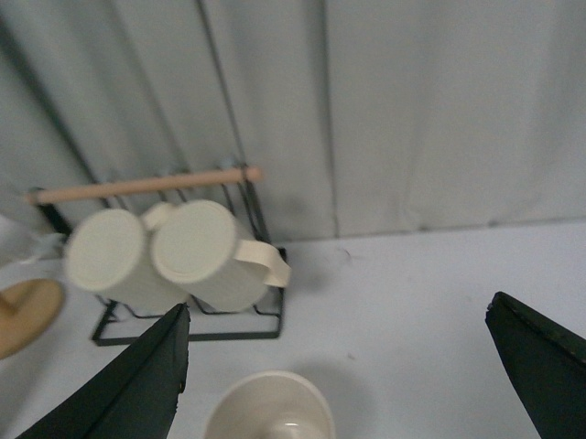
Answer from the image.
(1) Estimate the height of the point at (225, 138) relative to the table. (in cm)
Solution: It's 19.4 cm up.
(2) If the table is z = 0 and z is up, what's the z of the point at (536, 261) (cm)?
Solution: Its height is 0.0 cm.
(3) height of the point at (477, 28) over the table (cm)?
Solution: It's 26.5 cm up.
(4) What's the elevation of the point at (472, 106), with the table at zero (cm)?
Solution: It's 19.4 cm up.
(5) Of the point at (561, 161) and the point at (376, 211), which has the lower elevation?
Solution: It's the point at (376, 211).
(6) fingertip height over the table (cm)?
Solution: The tips are 26.9 cm up.
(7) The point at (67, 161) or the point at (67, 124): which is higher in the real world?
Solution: The point at (67, 124) is higher.
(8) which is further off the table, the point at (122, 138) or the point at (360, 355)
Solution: It's the point at (122, 138).
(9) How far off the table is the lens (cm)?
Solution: The camera is at 35.0 cm.
